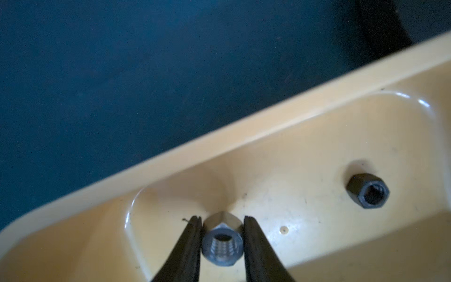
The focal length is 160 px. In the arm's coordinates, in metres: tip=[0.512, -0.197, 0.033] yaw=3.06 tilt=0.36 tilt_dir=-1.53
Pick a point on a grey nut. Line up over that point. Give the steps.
Grey nut: at (222, 246)
Going straight down, the gripper lands at: (223, 226)
Error right in the image ≈ -0.001 m
Error up in the image ≈ -0.004 m
Image right, in the arm's axes = (cos(yaw), sin(yaw)) = (cos(3.06), sin(3.06)) = (-0.997, 0.082)
Image up, in the arm's axes = (-sin(yaw), cos(yaw)) = (-0.082, -0.997)
Move = error right · image right + error up · image up = -0.001 · (-0.997, 0.082) + (-0.004) · (-0.082, -0.997) = (0.001, 0.004) m
Target = tip + move = (0.512, -0.197) + (0.001, 0.004) = (0.513, -0.193) m
Length of the move = √(0.001² + 0.004²) = 0.004 m
Lined up to begin with (within 0.02 m)? 0.004 < 0.02, so yes
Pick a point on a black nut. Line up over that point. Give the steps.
Black nut: at (367, 190)
Going straight down, the gripper lands at: (223, 226)
Error right in the image ≈ 0.090 m
Error up in the image ≈ 0.018 m
Image right, in the arm's axes = (cos(yaw), sin(yaw)) = (cos(3.06), sin(3.06)) = (-0.997, 0.082)
Image up, in the arm's axes = (-sin(yaw), cos(yaw)) = (-0.082, -0.997)
Move = error right · image right + error up · image up = 0.090 · (-0.997, 0.082) + 0.018 · (-0.082, -0.997) = (-0.091, -0.011) m
Target = tip + move = (0.512, -0.197) + (-0.091, -0.011) = (0.421, -0.208) m
Length of the move = √((-0.091)² + (-0.011)²) = 0.092 m
Lined up to begin with (within 0.02 m)? 0.092 ≥ 0.02, so no
